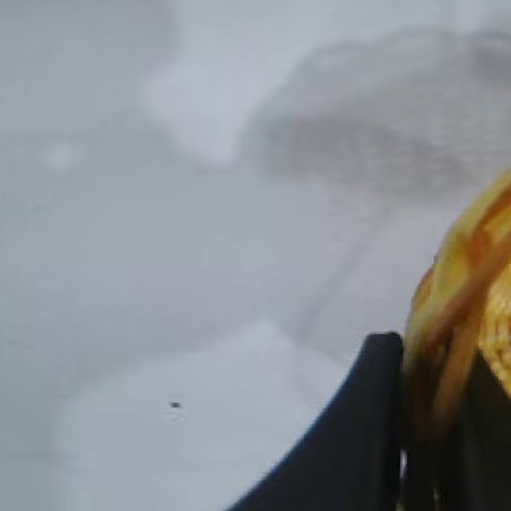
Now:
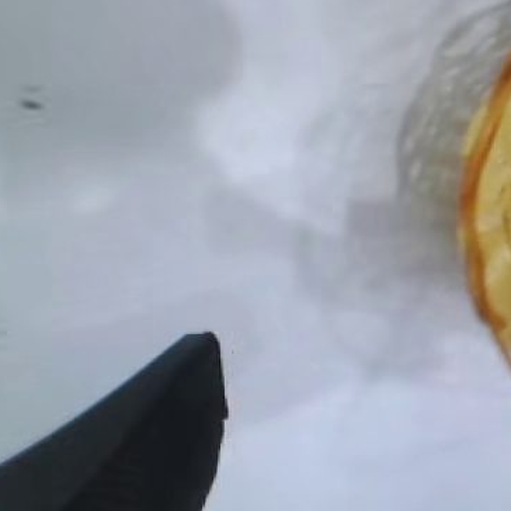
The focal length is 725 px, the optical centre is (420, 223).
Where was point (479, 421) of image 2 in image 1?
out of view
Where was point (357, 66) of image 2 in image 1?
hidden
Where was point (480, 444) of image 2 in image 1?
out of view
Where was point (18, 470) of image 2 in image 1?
on the gripper
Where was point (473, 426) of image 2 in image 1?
out of view
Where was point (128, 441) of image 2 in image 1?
on the gripper
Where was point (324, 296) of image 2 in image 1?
out of view
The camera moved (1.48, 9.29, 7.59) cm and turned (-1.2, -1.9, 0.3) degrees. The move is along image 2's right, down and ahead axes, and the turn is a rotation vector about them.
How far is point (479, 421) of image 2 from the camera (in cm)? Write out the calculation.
Match in image 1: out of view, so can't triangulate
Depth ≈ 24.0 cm
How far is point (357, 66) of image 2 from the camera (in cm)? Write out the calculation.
Match in image 1: hidden, so can't triangulate
Depth ≈ 20.9 cm
